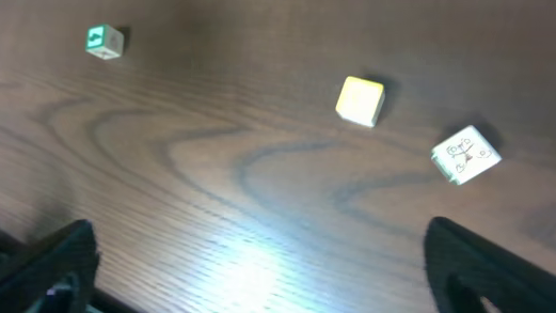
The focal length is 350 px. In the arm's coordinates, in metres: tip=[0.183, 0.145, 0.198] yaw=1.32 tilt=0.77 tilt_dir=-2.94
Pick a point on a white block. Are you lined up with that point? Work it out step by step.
White block: pixel (463, 156)
Spot straight below the gripper: (356, 222)
Offset right in the picture: about 0.077 m
Offset up in the picture: about 0.046 m
Picture right, in the arm's axes = (cos(yaw), sin(yaw)) = (cos(1.32), sin(1.32)) = (0.248, 0.969)
Picture up, in the arm's axes = (-sin(yaw), cos(yaw)) = (-0.969, 0.248)
Move = offset right * picture right + offset up * picture up = 0.077 * (0.248, 0.969) + 0.046 * (-0.969, 0.248) = (-0.025, 0.086) m
Target = tip + move = (0.183, 0.145) + (-0.025, 0.086) = (0.158, 0.231) m
Length of the move = sqrt((-0.025)^2 + 0.086^2) = 0.090 m
Lined up (within 0.02 m)? 0.090 >= 0.02, so no
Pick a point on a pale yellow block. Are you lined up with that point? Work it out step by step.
Pale yellow block: pixel (361, 97)
Spot straight below the gripper: (356, 222)
Offset right in the picture: about 0.013 m
Offset up in the picture: about 0.094 m
Picture right, in the arm's axes = (cos(yaw), sin(yaw)) = (cos(1.32), sin(1.32)) = (0.248, 0.969)
Picture up, in the arm's axes = (-sin(yaw), cos(yaw)) = (-0.969, 0.248)
Move = offset right * picture right + offset up * picture up = 0.013 * (0.248, 0.969) + 0.094 * (-0.969, 0.248) = (-0.088, 0.036) m
Target = tip + move = (0.183, 0.145) + (-0.088, 0.036) = (0.095, 0.181) m
Length of the move = sqrt((-0.088)^2 + 0.036^2) = 0.095 m
Lined up (within 0.02 m)? 0.095 >= 0.02, so no
